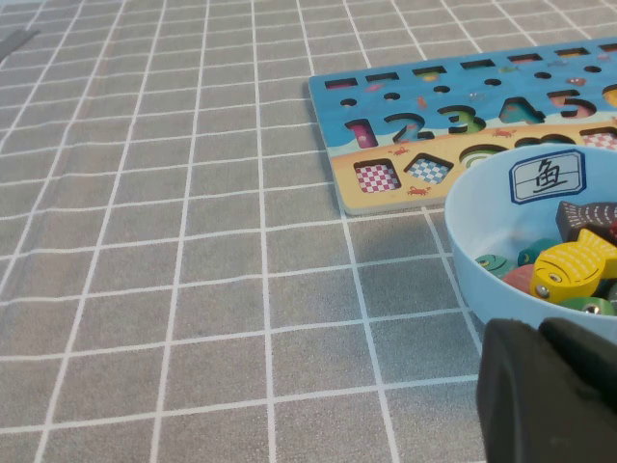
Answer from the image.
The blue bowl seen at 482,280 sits 24.3 centimeters from the camera.
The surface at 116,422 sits 25.5 centimeters from the camera.
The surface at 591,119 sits 39.8 centimeters from the camera.
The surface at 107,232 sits 35.7 centimeters from the camera.
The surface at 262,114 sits 45.4 centimeters from the camera.
